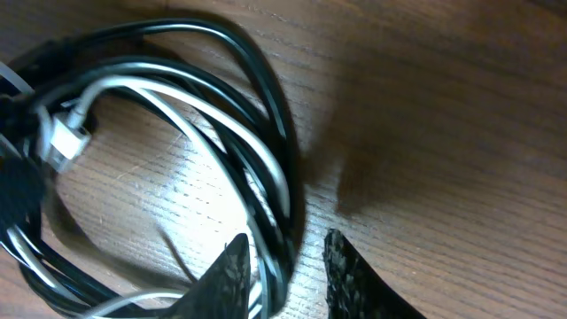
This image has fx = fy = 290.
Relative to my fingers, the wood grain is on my right.
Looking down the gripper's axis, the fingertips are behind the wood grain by 0.8 in.
